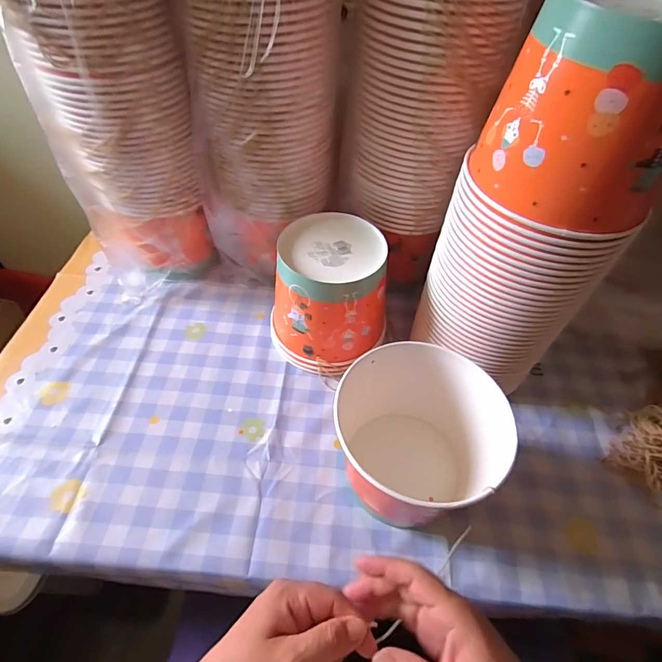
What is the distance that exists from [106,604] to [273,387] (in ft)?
3.44

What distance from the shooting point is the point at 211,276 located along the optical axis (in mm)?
670

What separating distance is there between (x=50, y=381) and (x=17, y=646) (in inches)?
36.42

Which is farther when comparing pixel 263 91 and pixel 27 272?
pixel 27 272

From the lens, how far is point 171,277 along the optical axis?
652 mm

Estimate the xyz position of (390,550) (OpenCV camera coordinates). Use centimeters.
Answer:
(6.3, 23.1, 41.9)

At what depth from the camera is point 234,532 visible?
0.42m

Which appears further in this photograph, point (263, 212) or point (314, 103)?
point (263, 212)

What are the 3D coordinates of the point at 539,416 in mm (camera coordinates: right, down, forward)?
(278, 114, 531)

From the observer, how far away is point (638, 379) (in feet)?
1.85

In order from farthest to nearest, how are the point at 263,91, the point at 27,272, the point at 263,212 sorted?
the point at 27,272, the point at 263,212, the point at 263,91

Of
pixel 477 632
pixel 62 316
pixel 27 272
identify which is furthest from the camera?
pixel 27 272

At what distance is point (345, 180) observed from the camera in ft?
1.76

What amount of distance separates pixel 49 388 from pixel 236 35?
481 mm

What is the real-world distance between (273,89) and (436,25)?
168 millimetres

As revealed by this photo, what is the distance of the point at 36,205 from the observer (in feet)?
3.46

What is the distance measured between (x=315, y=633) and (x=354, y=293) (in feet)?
1.02

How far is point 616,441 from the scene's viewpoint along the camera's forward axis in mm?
490

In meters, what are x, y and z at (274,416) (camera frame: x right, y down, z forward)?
(-0.073, 0.109, 0.508)

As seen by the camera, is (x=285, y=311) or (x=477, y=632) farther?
(x=285, y=311)

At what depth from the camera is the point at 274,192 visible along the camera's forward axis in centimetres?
52.4

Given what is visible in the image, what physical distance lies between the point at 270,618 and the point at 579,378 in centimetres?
51.8

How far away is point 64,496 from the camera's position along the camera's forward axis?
0.44m
